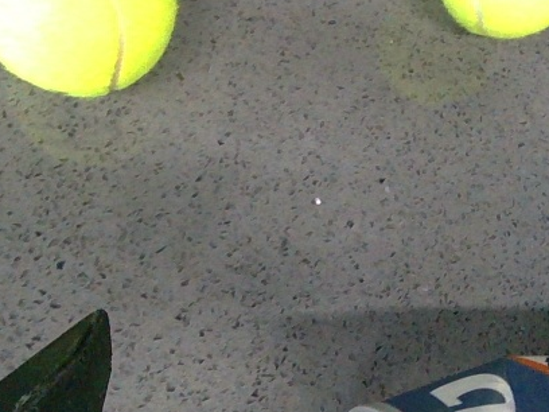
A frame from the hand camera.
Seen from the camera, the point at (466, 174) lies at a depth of 24.1 cm.
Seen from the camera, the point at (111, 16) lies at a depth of 16.4 cm.
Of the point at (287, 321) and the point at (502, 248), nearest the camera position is the point at (287, 321).
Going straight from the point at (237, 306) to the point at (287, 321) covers 1.9 cm.
